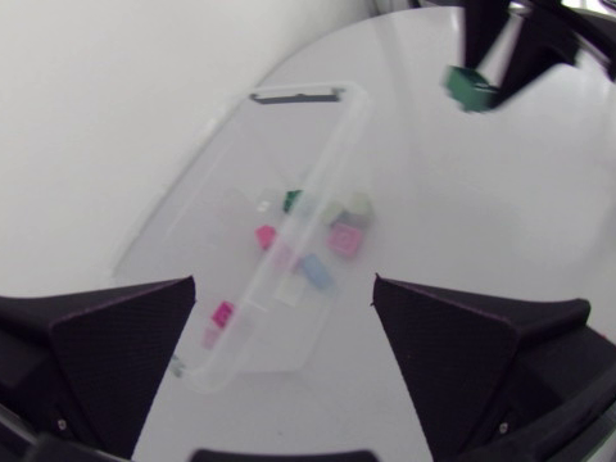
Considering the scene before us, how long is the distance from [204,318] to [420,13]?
0.950m

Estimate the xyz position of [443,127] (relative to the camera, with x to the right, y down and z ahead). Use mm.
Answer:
(218, -158, 405)

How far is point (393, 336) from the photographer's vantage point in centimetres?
9.4

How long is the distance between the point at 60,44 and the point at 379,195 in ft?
1.975

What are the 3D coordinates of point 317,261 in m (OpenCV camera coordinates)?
(0.009, 0.027, 0.255)

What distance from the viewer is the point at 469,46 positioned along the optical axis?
6.17 inches

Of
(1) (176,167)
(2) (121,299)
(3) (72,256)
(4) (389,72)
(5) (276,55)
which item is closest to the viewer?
(2) (121,299)

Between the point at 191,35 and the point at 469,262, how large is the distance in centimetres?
68.0

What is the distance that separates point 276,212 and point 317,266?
195mm

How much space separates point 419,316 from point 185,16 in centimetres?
70.1

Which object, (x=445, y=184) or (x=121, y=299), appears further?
(x=445, y=184)

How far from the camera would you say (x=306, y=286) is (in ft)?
0.814

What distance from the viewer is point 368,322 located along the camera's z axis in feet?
1.005

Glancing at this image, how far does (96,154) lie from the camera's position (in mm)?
430

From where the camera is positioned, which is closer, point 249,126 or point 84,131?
point 249,126

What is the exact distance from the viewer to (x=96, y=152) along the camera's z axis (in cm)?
42.9

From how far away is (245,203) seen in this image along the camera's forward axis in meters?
0.379

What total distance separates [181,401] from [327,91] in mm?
424

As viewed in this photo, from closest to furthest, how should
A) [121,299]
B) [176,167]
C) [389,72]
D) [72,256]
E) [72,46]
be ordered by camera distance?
[121,299]
[72,46]
[72,256]
[389,72]
[176,167]

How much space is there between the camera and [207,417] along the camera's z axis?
30.1cm

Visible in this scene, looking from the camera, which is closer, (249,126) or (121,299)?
(121,299)

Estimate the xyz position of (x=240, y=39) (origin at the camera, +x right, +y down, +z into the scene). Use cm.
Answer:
(-16.5, -49.1, 61.5)

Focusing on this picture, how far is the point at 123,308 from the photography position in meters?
0.059
